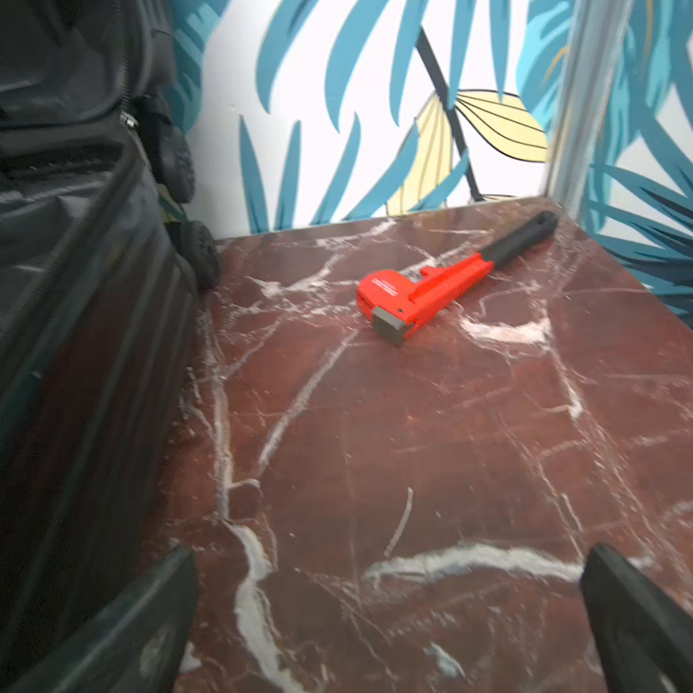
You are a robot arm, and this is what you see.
Q: In the approach direction, what's the distance between the fingertips and the small black wheel @ (x=191, y=237)? Use a full sentence.
A: Counting only the direction the gripper points, the small black wheel @ (x=191, y=237) is ahead of the jaw tips by 24.7 cm.
Q: To line the hand up with the small black wheel @ (x=191, y=237), how far left or right, and how far up or down? Use a full sentence.
A: To face the small black wheel @ (x=191, y=237) head-on, the hand should translate 15.9 cm left and 2.0 cm up.
Q: Fingertips: closer than 13 cm to the red pipe wrench @ (x=399, y=304)?
A: No
